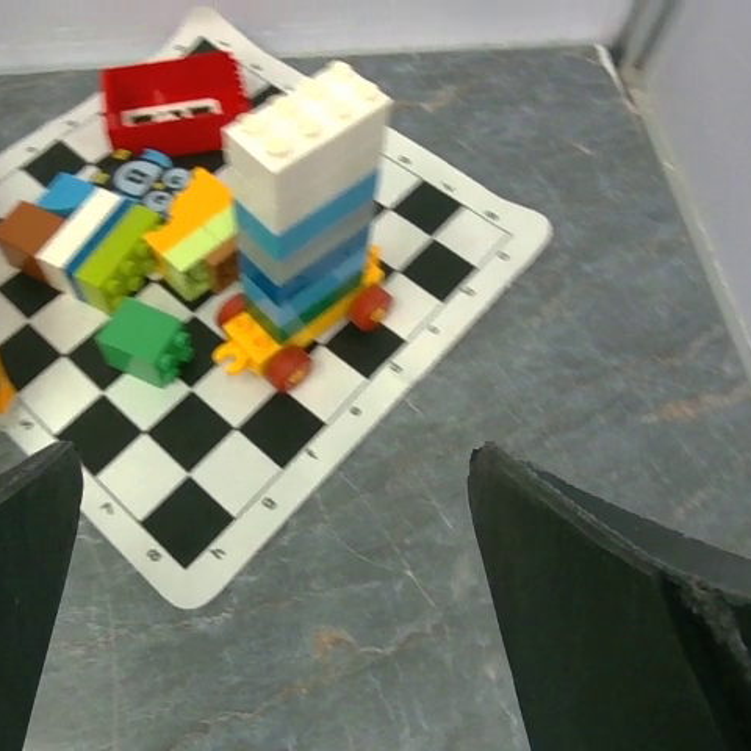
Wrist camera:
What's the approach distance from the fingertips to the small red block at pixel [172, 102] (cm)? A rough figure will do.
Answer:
around 40 centimeters
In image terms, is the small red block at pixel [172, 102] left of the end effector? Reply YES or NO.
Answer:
YES
